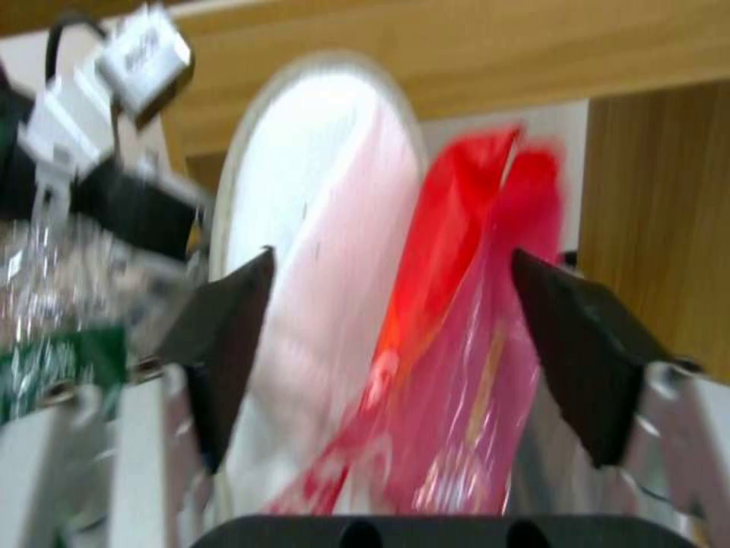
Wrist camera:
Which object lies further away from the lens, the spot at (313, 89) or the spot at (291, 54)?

The spot at (291, 54).

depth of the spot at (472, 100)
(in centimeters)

Roughly 28.1 centimeters.

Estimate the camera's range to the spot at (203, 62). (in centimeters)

Roughly 28.1 centimeters.

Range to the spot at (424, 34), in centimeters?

Roughly 27.0 centimeters.

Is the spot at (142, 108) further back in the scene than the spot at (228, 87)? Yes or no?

No.

